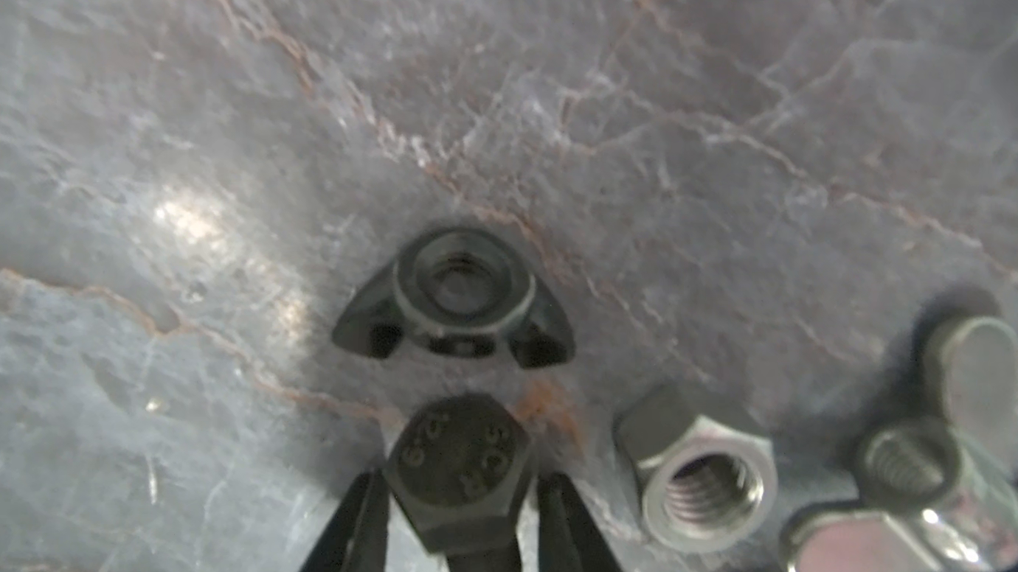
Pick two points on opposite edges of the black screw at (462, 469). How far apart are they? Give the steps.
Physical size ≈ 3.3 cm
Edges: (425, 407), (521, 565)
Size in pixels = √((521 - 425)² + (565 - 407)²) = 185 px
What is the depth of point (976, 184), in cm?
8.3
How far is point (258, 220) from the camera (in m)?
0.08
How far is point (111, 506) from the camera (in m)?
0.10
